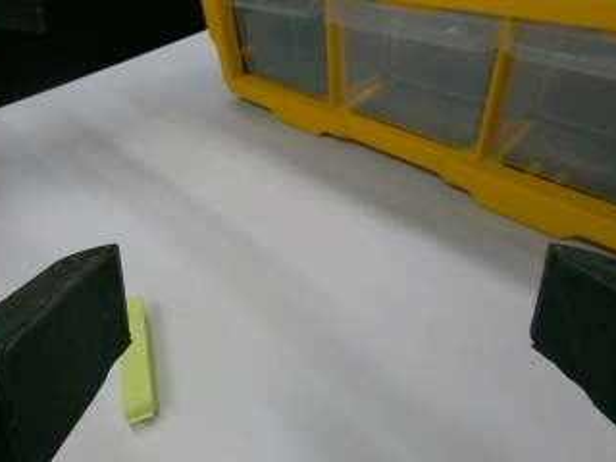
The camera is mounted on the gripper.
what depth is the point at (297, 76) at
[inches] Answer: Its depth is about 13.6 inches.
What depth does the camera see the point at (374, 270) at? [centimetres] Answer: Depth: 23.1 centimetres.
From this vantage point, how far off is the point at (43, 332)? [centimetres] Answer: Depth: 6.3 centimetres.
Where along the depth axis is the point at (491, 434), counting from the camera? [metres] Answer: 0.163 metres from the camera.
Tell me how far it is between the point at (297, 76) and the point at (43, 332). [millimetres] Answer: Roughly 318 millimetres in a straight line.
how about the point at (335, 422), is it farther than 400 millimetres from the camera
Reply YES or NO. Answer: NO
